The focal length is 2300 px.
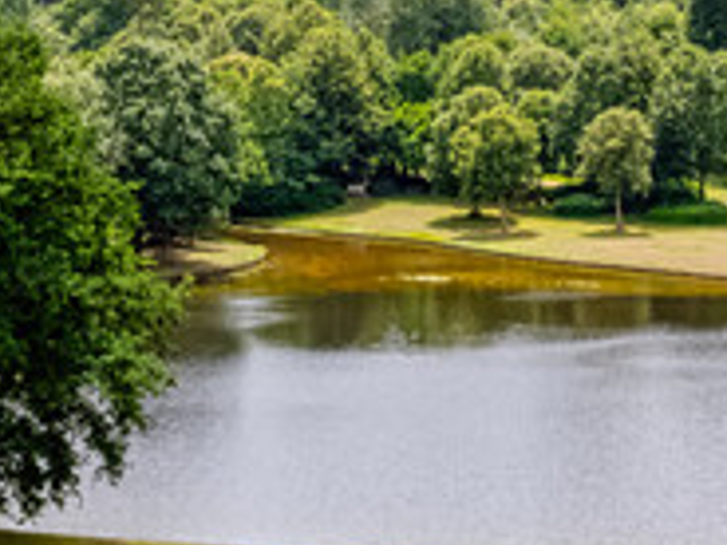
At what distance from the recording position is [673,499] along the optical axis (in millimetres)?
44809

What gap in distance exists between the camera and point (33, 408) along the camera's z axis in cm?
3747

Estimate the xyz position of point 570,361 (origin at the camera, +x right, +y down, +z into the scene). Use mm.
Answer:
(5772, 2469, 63763)

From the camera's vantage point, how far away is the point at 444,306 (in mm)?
76792

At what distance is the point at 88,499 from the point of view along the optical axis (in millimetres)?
44530

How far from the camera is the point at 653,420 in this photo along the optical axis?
5359 cm

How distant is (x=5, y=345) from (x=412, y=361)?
1124 inches

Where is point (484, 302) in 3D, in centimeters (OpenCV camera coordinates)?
(411, 101, 7810)

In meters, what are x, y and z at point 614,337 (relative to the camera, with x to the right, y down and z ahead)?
(7.54, 1.96, 68.80)

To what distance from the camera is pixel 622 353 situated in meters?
65.2

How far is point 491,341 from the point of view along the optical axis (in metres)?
68.0

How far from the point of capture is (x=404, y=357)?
6449cm

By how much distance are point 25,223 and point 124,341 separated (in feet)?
8.09

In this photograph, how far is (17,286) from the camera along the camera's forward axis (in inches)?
1442
